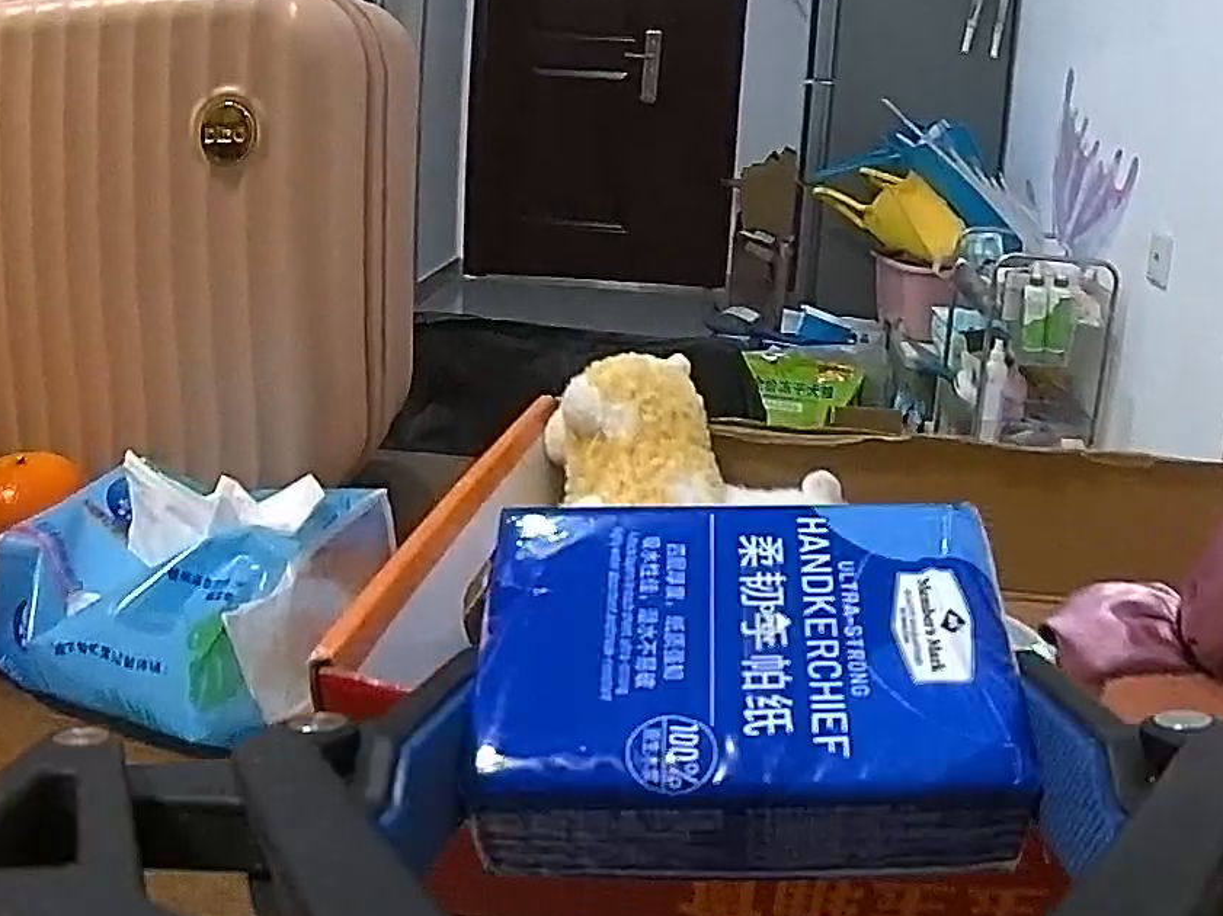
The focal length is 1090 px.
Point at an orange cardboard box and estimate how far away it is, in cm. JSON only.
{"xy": [413, 583], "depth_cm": 27.7}
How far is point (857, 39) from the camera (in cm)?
280.5
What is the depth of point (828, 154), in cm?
289.5
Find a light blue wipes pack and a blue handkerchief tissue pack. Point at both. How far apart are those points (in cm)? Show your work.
Light blue wipes pack: pixel (181, 598), depth: about 29.6 cm
Blue handkerchief tissue pack: pixel (748, 671), depth: about 13.1 cm
Offset across the image: about 17.7 cm
Depth offset = 29.6 - 13.1 = 16.5 cm
Total distance = sqrt(offset across the image^2 + depth offset^2) = sqrt(17.7^2 + 16.5^2) = 24.2 cm
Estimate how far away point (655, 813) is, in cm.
11.8
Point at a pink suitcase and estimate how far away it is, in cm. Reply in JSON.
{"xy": [108, 220], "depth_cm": 37.9}
